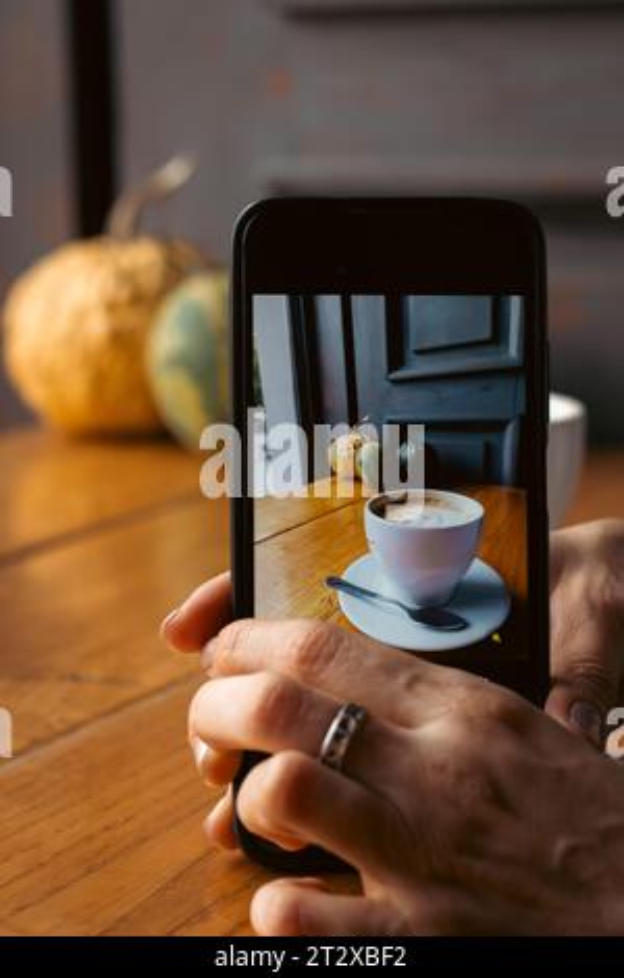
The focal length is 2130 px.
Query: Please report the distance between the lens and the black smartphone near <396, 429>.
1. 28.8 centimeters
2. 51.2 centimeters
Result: 2. 51.2 centimeters
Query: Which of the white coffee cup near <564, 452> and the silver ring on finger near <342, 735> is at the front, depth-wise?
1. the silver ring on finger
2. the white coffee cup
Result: 1. the silver ring on finger
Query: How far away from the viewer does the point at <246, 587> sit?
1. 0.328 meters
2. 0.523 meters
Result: 2. 0.523 meters
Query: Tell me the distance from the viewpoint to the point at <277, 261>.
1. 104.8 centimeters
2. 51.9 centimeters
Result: 2. 51.9 centimeters
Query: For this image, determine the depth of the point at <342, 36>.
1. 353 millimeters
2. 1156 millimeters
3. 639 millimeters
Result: 2. 1156 millimeters
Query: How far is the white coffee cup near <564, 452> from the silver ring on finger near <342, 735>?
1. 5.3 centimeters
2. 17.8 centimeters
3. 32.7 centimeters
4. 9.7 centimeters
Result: 3. 32.7 centimeters
